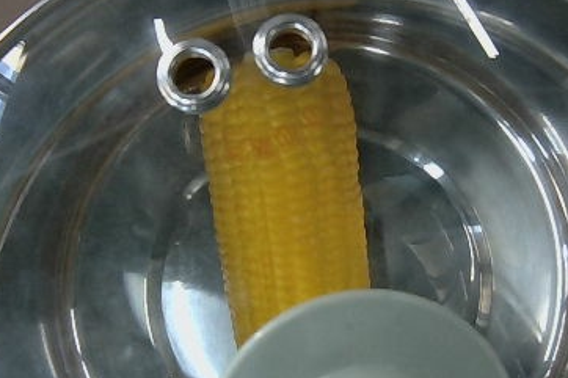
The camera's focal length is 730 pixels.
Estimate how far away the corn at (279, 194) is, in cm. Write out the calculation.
Physical span ≈ 4.9 cm
Opposite edges: (213, 205), (359, 183)
Span in the image = √((359 − 213)² + (205 − 183)²) = 148 px
Distance = focal length × physical span ÷ span in the image = 730 × 4.9 ÷ 148 = 24.2 cm
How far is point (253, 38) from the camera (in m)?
0.202
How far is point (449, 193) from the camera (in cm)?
29.0
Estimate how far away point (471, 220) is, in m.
0.291
